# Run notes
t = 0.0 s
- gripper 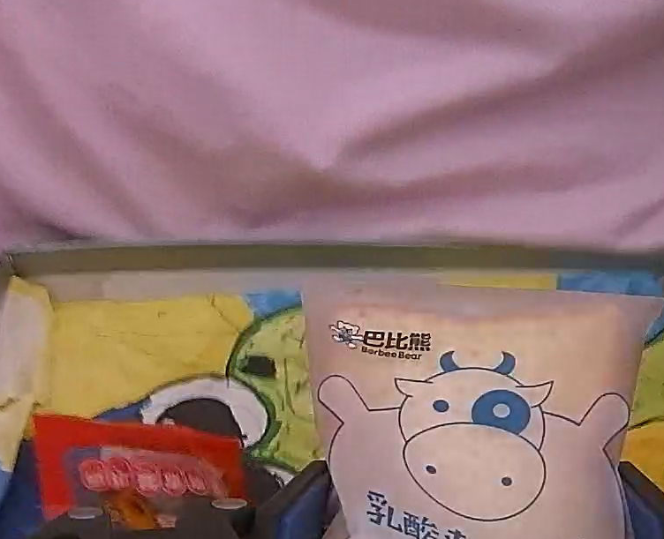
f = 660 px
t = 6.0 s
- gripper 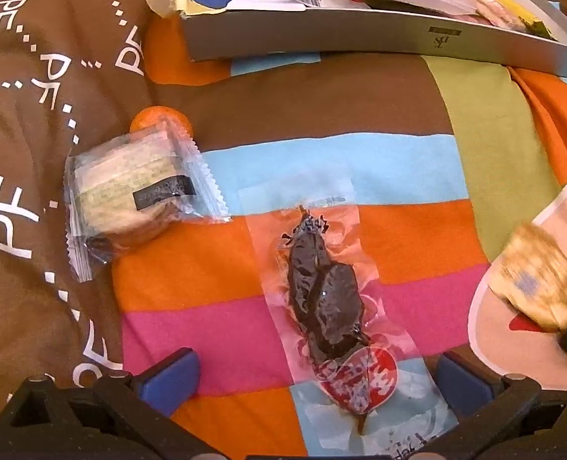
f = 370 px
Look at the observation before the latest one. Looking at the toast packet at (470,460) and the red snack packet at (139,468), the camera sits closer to the toast packet.
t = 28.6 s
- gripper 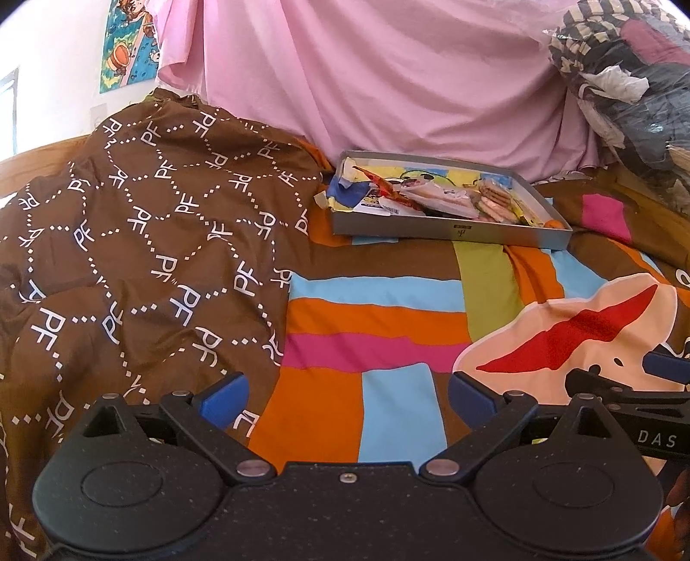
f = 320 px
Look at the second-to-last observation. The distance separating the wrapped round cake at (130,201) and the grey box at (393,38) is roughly 18.7 centimetres.
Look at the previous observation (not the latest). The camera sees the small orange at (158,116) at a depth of 17.9 centimetres.
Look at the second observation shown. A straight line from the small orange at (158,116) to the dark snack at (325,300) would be 12.4 centimetres long.
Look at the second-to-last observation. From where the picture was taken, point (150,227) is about 15.2 centimetres away.
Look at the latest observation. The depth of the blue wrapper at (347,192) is 47.8 centimetres.
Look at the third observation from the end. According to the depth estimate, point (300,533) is 11.4 centimetres from the camera.
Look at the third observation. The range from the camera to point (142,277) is 27.1 centimetres.
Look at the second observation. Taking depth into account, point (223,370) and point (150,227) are 6.6 centimetres apart.
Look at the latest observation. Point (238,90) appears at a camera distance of 49.1 centimetres.
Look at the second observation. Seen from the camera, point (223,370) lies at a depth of 14.0 centimetres.
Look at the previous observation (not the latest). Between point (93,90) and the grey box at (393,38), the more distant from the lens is the grey box at (393,38).
